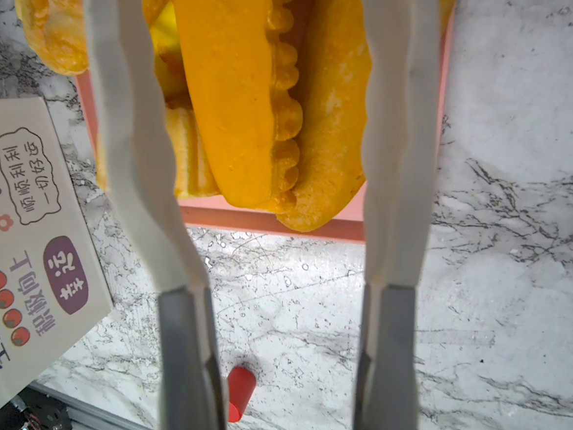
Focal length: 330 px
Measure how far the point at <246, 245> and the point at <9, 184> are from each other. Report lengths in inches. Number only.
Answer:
7.6
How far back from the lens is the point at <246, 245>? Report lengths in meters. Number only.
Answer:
0.282
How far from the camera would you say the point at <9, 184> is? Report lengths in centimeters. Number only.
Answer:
26.5
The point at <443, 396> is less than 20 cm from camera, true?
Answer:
No
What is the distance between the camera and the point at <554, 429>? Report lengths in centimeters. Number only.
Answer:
24.8
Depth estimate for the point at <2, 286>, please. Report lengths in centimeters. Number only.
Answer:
26.1
